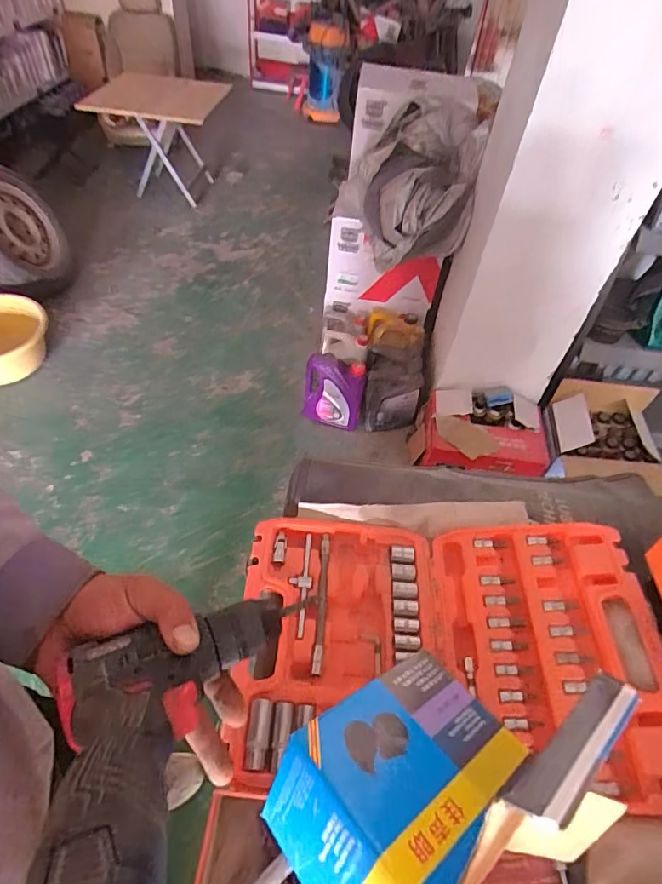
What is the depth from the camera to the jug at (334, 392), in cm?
182.4
